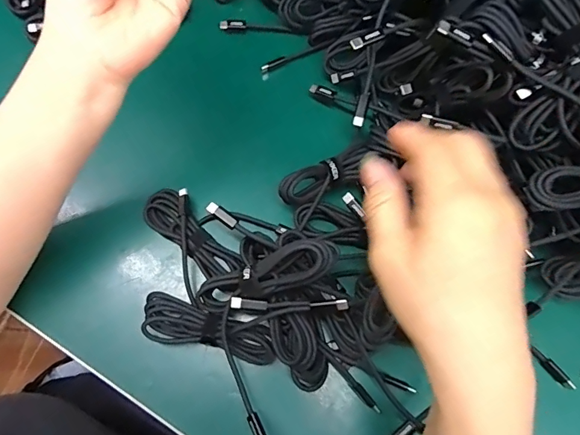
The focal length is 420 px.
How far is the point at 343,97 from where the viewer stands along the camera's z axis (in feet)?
1.28

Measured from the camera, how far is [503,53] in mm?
293

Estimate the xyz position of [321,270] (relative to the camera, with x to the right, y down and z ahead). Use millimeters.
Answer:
(22, 36, 293)

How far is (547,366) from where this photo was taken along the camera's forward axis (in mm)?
346

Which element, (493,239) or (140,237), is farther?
(140,237)

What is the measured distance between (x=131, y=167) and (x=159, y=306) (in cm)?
17.0

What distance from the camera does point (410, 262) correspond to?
0.20 meters

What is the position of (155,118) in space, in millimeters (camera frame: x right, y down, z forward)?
(-141, -103, 435)

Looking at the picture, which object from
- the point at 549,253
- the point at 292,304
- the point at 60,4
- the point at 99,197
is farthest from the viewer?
the point at 99,197

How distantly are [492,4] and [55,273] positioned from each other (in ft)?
1.43

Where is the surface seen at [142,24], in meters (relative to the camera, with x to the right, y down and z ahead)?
(-0.089, -0.116, 0.251)

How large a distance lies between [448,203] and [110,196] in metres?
0.35

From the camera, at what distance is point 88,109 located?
256 millimetres

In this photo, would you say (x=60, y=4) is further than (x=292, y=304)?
No

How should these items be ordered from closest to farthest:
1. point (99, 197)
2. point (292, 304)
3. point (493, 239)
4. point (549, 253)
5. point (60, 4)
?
point (493, 239) → point (60, 4) → point (292, 304) → point (549, 253) → point (99, 197)

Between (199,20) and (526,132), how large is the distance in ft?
1.04

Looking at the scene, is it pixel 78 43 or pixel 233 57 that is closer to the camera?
pixel 78 43

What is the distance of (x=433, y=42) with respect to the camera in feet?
1.16

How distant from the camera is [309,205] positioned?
35.4 centimetres

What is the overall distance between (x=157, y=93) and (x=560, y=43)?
35.0cm

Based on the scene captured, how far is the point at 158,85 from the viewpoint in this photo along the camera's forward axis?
0.43 meters

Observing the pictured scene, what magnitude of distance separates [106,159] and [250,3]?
22.1 cm

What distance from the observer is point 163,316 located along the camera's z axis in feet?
1.09
